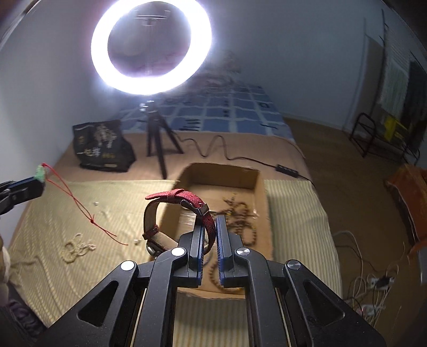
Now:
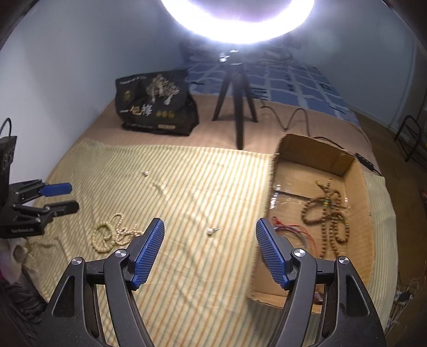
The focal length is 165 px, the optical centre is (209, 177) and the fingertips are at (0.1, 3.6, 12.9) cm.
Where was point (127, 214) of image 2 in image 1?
[85, 234]
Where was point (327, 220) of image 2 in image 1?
[230, 227]
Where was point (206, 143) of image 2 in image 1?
[139, 176]
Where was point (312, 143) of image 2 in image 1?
[216, 167]
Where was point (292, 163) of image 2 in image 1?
[203, 185]
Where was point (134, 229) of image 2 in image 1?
[89, 243]
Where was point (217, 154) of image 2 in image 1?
[145, 185]
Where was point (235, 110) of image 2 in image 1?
[157, 148]
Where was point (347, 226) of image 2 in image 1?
[254, 231]
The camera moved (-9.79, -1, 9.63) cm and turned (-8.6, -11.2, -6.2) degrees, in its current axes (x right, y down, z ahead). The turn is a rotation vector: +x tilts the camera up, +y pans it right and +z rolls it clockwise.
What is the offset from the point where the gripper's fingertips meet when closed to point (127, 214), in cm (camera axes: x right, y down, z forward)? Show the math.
In image 1: (85, 234)
Lens distortion: too large to triangulate
Estimated depth ~ 25.9 cm
Right of the camera ~ -14.4 cm
Down from the camera ~ 6.6 cm
From the fingertips = (right, down, depth) - fingertips = (-14.4, 6.6, 25.9) - (0.1, 3.6, 12.9) = (-14.5, 3.0, 13.0) cm
Is that point where the fingertips would close? no
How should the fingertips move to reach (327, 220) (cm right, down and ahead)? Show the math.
In image 1: (230, 227)
Lens distortion: too large to triangulate
Estimated depth ~ 21.3 cm
Right of the camera ~ 19.2 cm
Down from the camera ~ 7.0 cm
From the fingertips = (right, down, depth) - fingertips = (19.2, 7.0, 21.3) - (0.1, 3.6, 12.9) = (19.1, 3.4, 8.4) cm
Is that point where the fingertips would close? no
